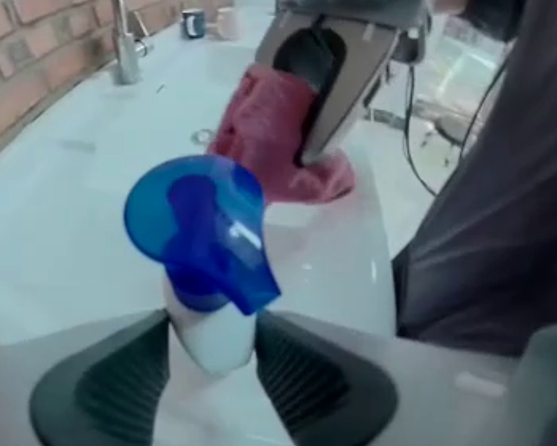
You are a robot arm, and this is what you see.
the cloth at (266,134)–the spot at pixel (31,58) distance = 0.413 metres
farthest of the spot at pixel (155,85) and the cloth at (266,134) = the spot at pixel (155,85)
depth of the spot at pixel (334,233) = 0.266 metres
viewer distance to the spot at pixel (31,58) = 0.187 metres
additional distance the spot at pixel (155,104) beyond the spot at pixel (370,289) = 0.126 metres
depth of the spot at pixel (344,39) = 0.134 metres
